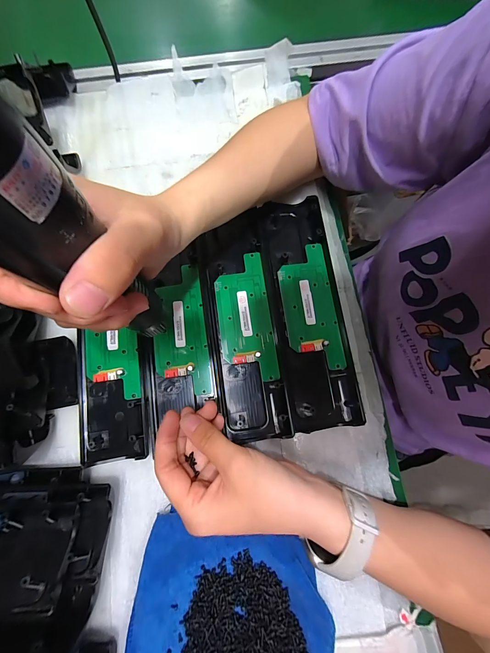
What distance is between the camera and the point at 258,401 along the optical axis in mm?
289

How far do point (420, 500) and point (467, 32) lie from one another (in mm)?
1202

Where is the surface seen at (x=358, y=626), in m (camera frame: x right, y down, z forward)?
(0.099, 0.262, 0.249)

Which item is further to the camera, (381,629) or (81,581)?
(381,629)

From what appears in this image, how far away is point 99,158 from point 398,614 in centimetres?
56.7

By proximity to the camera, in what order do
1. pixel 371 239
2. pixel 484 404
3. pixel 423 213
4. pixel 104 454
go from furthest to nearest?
pixel 371 239 > pixel 104 454 > pixel 423 213 > pixel 484 404

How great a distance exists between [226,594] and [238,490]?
13.6 centimetres

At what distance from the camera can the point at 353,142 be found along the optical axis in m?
0.26

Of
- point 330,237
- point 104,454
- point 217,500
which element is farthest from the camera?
point 330,237

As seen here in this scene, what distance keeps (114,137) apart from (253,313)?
284mm

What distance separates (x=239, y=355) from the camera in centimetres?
28.7

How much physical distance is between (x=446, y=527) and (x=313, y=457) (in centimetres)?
12.0

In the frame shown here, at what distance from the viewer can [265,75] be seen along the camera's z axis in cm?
36.9

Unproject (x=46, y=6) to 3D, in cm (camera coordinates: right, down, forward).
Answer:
(-61.7, -99.2, 88.5)

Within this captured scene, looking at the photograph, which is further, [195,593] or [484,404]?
[195,593]

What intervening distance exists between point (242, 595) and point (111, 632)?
0.377 feet

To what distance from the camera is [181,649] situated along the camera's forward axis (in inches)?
9.44

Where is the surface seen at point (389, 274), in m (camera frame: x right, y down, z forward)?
(0.144, -0.051, 0.284)

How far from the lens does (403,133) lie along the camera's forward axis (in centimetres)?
22.8

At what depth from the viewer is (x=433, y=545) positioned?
224 millimetres

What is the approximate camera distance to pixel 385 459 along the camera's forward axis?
0.28 m

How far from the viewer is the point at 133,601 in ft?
0.81

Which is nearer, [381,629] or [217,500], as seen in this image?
[217,500]
